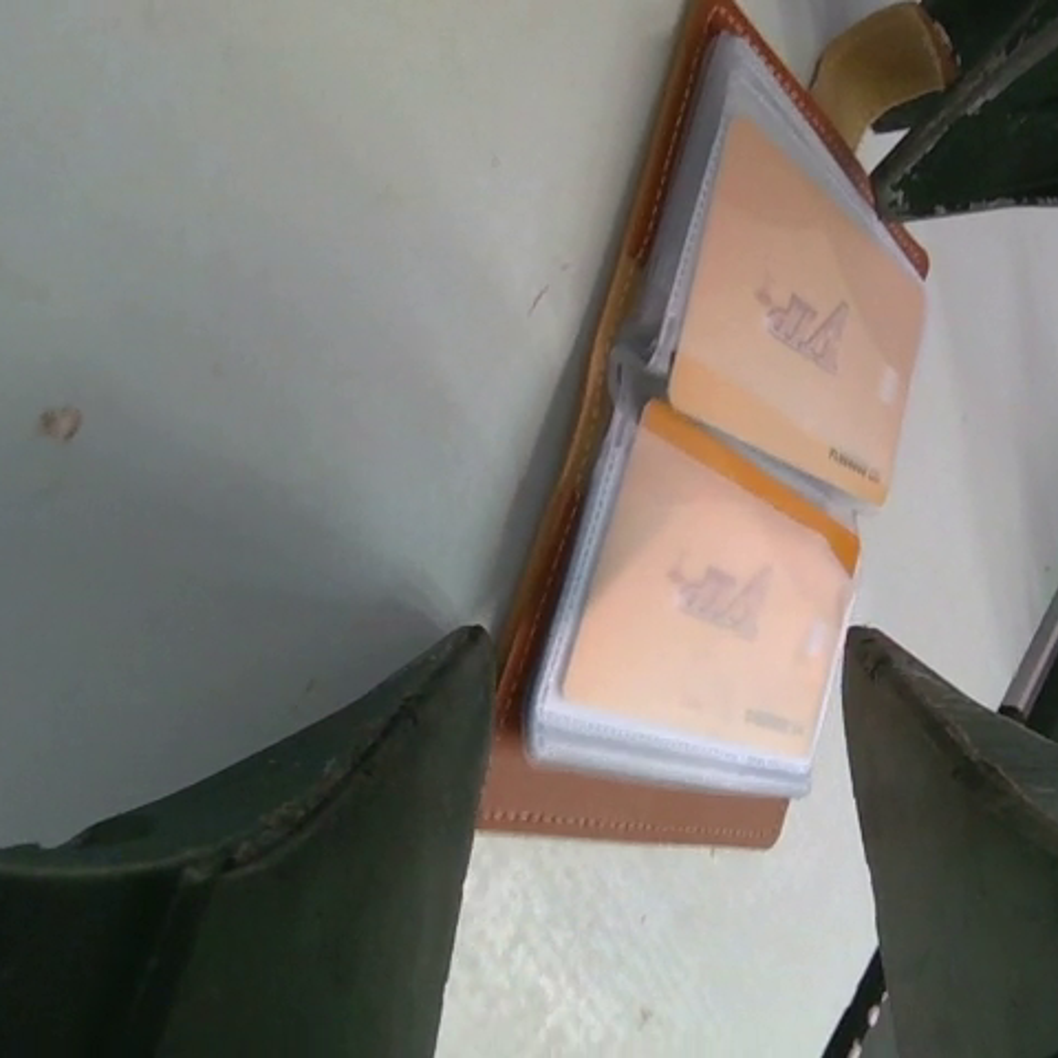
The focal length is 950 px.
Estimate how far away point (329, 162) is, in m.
0.12
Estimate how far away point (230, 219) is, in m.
0.12
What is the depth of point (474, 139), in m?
0.14
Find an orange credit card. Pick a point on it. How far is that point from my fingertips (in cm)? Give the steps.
Where the fingertips would meet: at (663, 645), depth: about 14.9 cm
Orange credit card: at (717, 607), depth: about 18.0 cm
Ahead = object depth - fingertip depth = 18.0 - 14.9 = 3.1 cm
Right of the fingertips: about 1.0 cm
Down from the fingertips: about -0.4 cm
Distance = sqrt(ahead^2 + right^2 + down^2) = sqrt(3.1^2 + 1.0^2 + (-0.4)^2) = 3.3 cm
